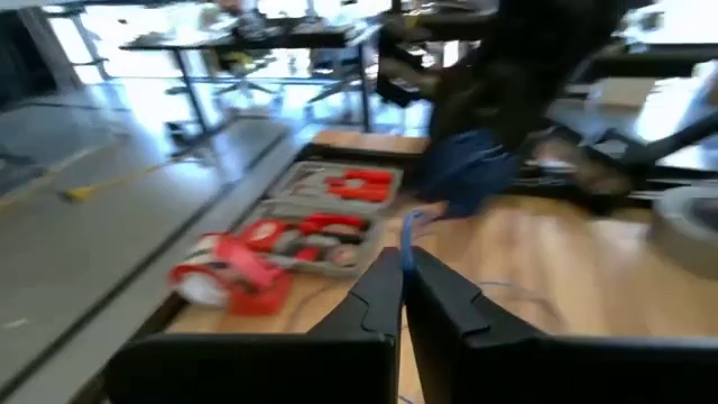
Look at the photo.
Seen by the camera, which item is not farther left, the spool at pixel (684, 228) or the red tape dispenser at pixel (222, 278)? the spool
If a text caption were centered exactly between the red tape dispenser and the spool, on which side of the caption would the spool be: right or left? right
